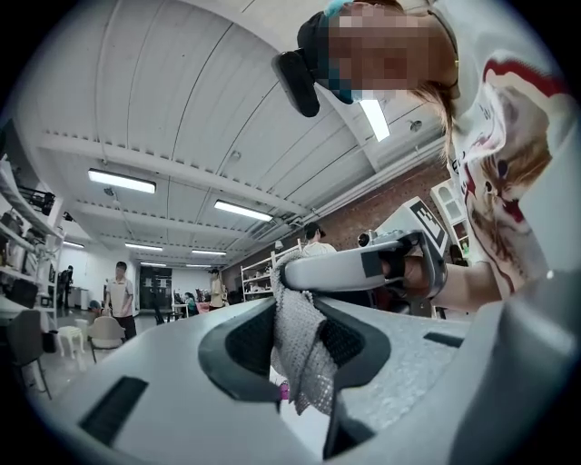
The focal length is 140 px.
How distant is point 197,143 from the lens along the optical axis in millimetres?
1475

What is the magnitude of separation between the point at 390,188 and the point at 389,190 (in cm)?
4.3

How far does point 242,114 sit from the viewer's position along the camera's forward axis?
131.3 centimetres

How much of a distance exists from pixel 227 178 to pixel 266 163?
745 millimetres

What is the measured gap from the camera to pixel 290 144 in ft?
6.117

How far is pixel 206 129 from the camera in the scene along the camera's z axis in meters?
1.348

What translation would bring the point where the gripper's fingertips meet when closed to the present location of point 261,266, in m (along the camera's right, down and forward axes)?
(-1.033, 1.152, 4.398)

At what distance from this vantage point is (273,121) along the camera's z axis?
1483 mm

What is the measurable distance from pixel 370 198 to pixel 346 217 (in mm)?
688

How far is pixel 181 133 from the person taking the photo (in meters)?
1.268

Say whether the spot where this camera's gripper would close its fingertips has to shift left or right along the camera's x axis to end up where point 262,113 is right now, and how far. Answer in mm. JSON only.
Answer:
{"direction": "left", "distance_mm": 366}

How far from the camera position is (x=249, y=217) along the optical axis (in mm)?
3638

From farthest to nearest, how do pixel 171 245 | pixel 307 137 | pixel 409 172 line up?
pixel 171 245, pixel 409 172, pixel 307 137

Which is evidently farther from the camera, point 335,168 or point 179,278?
point 179,278

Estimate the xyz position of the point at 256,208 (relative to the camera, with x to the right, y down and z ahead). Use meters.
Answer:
(-0.881, -0.558, 3.301)

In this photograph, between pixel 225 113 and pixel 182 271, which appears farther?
pixel 182 271

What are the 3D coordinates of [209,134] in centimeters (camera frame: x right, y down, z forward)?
(-109.2, -126.8, 142.8)

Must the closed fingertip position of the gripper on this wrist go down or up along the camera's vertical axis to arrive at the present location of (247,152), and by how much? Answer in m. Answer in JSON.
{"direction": "up", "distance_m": 1.236}

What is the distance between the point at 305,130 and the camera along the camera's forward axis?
1674 millimetres

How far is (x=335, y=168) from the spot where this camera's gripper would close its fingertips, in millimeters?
2793

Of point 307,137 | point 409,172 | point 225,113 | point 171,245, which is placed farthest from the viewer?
point 171,245

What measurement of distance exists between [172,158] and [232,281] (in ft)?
16.508

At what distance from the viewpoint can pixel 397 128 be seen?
1.626 meters

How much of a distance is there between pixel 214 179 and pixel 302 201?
203.7 centimetres

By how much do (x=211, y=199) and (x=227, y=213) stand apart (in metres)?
0.679

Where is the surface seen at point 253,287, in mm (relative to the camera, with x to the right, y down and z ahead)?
(-1328, 1952, 4453)
